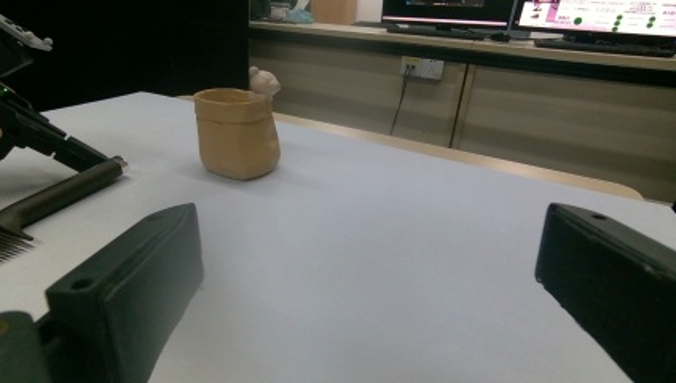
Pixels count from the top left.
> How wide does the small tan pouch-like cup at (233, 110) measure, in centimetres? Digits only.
7.5
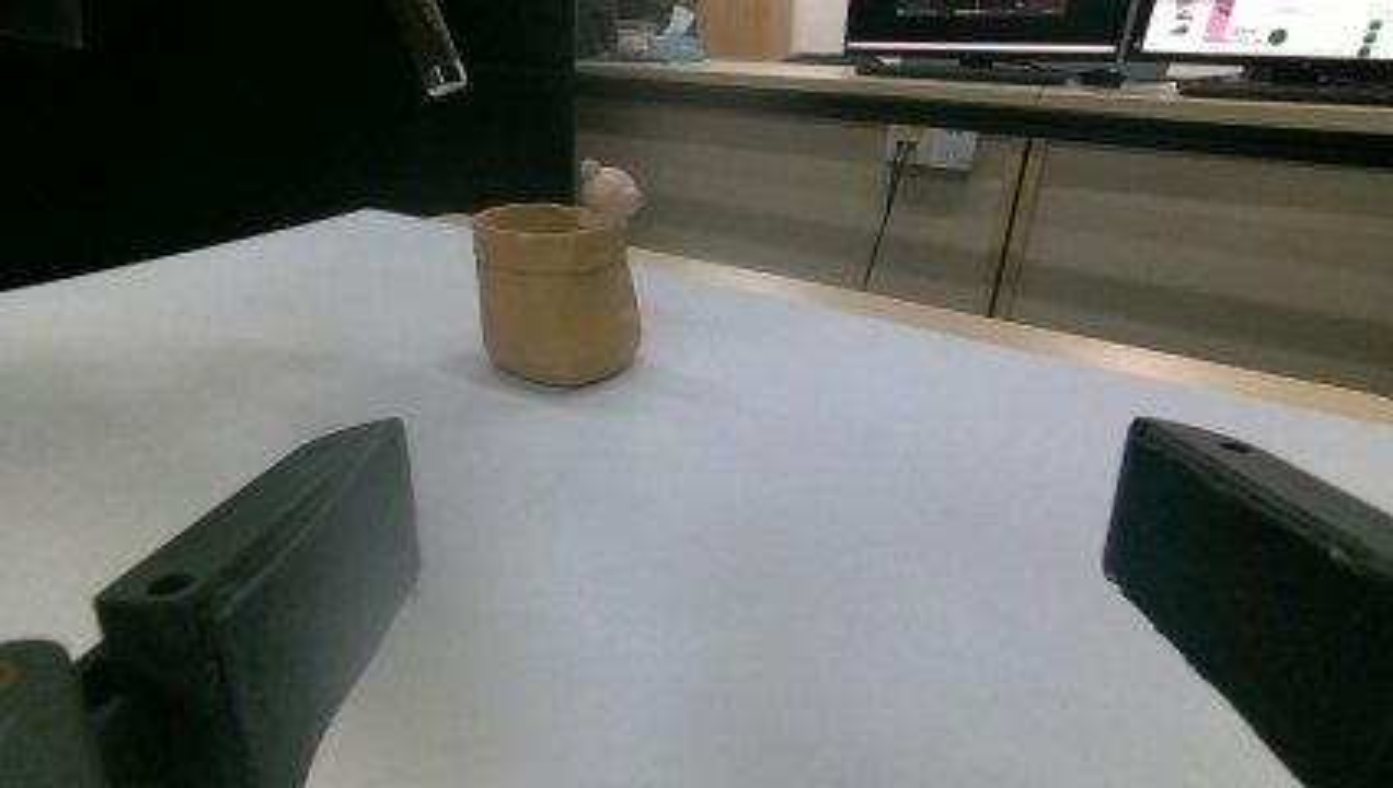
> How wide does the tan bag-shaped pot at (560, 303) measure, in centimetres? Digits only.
7.5
